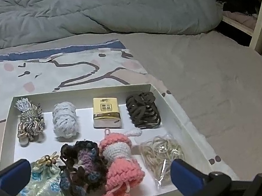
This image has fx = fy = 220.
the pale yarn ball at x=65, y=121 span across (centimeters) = 5
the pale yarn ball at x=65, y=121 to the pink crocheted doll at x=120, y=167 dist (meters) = 0.15
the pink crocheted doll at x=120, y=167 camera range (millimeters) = 299
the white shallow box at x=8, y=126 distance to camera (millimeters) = 377
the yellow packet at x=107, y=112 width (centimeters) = 5
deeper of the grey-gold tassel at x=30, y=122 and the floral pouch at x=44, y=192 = grey-gold tassel
